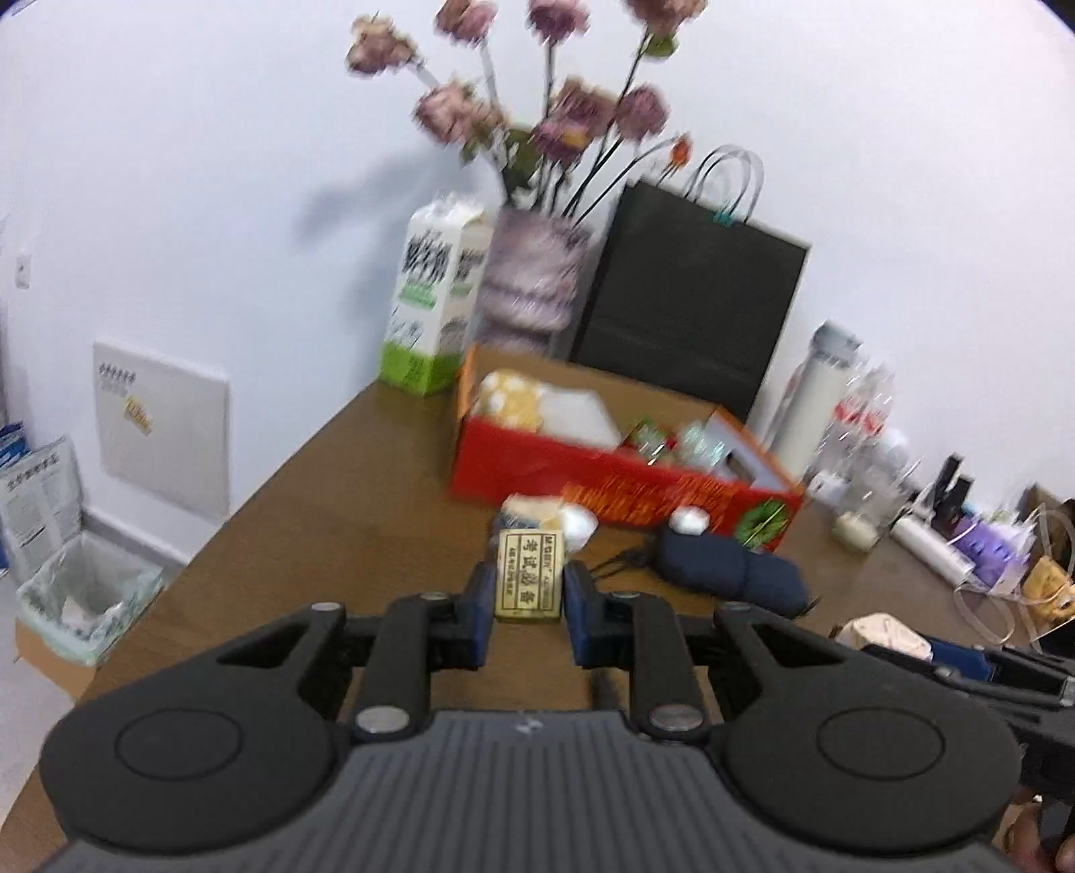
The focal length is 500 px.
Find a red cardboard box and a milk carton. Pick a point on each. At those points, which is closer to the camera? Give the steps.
Red cardboard box: at (498, 462), depth ≈ 38.3 cm
Milk carton: at (449, 234), depth ≈ 50.0 cm
Comparison: 38.3 < 50.0
Closer: red cardboard box
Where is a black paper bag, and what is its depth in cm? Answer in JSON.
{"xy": [689, 304], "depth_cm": 61.0}
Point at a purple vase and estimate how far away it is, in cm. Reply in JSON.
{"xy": [535, 256], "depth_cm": 58.0}
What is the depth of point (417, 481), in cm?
40.8
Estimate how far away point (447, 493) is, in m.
0.41
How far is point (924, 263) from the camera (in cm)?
63.5
